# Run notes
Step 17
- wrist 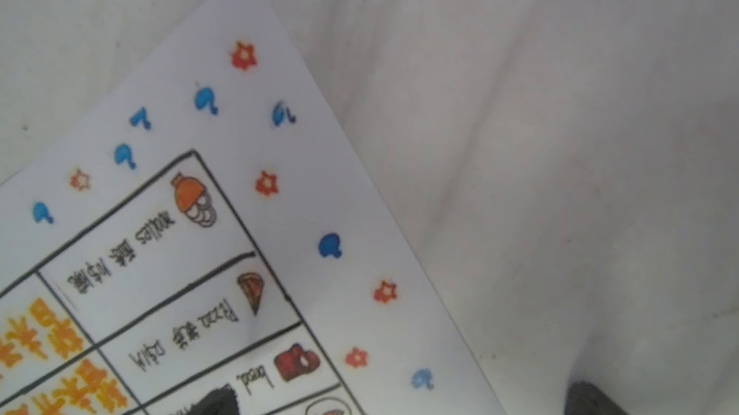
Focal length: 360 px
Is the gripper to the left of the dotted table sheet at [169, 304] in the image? No
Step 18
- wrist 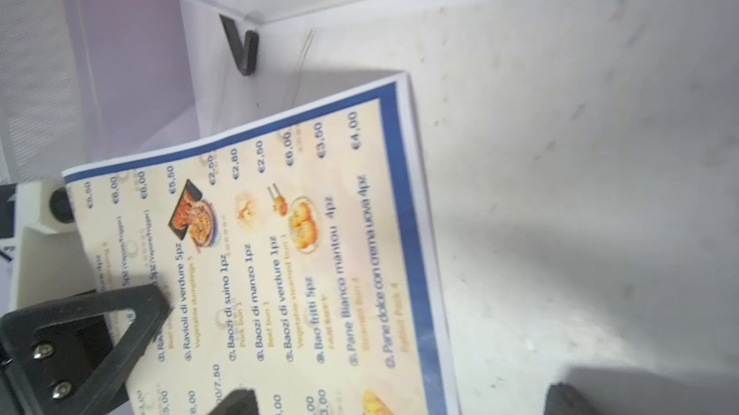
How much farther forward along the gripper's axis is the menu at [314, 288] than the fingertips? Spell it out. Sixty-seven millimetres
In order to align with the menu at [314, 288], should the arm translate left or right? Left
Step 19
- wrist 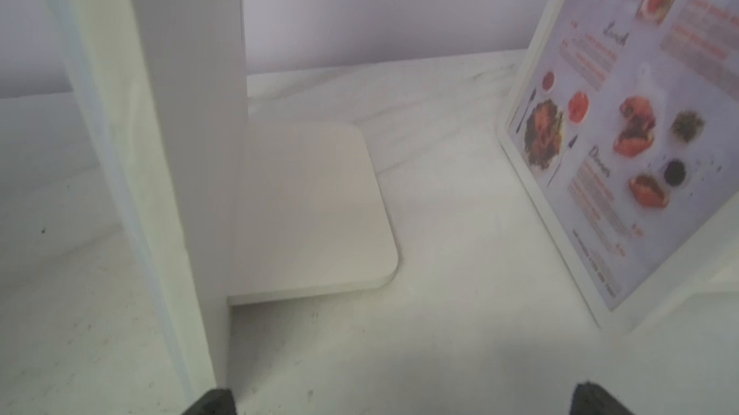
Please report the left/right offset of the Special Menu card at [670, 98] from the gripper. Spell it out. Right by one hundred twelve millimetres
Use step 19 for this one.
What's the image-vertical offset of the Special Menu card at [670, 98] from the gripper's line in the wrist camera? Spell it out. Up by fifty-six millimetres
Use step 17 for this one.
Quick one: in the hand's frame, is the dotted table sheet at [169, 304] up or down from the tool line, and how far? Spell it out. Up by ten millimetres
